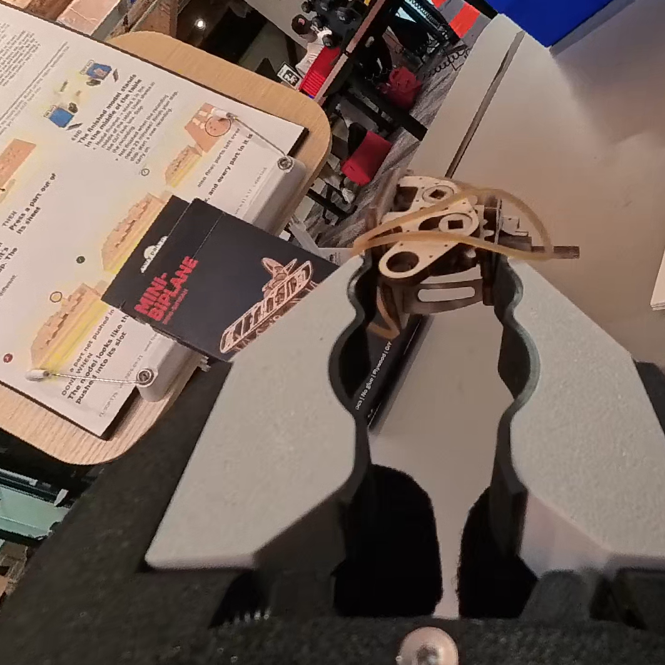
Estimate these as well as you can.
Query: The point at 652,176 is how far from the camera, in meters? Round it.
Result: 0.20
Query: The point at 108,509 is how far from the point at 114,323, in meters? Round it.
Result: 0.37
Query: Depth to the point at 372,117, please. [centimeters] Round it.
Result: 463
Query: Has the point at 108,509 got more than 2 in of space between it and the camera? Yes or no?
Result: yes
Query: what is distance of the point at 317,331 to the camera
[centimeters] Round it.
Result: 10
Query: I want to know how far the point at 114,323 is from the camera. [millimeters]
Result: 420
